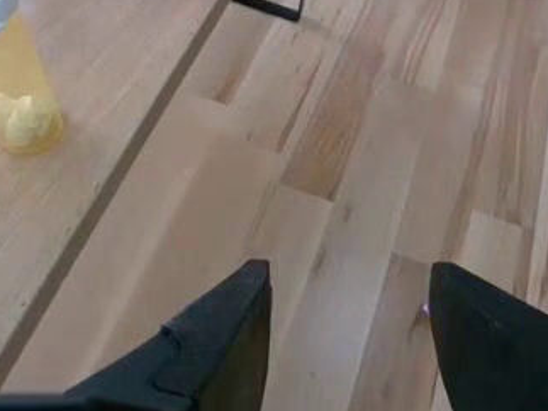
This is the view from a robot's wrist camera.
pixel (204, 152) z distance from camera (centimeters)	36.3
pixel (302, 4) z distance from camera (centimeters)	42.4
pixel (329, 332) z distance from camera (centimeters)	31.4
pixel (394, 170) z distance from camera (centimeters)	36.6
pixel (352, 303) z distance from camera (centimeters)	32.3
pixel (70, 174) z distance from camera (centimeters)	18.2
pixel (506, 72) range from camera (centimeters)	41.4
